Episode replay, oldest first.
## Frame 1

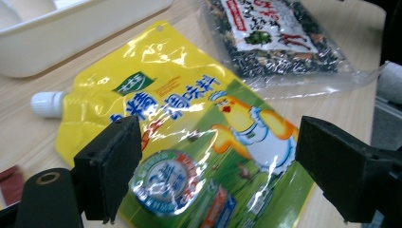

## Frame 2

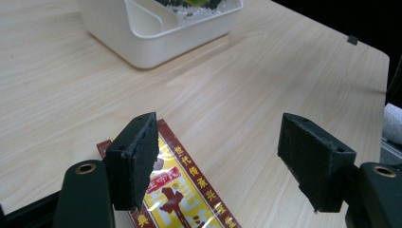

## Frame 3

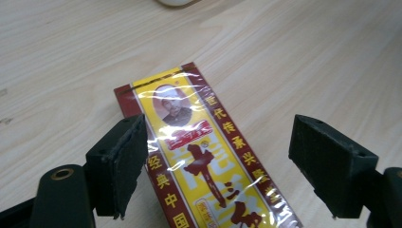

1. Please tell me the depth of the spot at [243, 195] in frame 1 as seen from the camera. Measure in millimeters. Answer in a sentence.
It's 126 mm away.
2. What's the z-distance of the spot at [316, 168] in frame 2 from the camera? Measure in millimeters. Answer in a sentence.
It's roughly 74 mm from the lens.
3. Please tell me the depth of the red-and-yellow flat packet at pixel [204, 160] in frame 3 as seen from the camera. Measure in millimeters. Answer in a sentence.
I'd say 115 mm.
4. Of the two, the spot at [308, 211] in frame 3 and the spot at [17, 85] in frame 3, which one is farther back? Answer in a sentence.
The spot at [17, 85] in frame 3 is further.
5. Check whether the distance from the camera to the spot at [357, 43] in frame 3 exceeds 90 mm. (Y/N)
Y
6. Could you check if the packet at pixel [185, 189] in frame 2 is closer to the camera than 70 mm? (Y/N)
N
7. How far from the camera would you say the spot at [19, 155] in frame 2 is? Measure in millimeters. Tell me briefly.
Somewhere near 165 mm.
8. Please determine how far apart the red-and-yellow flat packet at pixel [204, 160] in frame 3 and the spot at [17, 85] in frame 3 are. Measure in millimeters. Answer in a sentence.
That's roughly 157 mm.
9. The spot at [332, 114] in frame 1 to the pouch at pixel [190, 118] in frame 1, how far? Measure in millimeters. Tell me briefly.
~149 mm
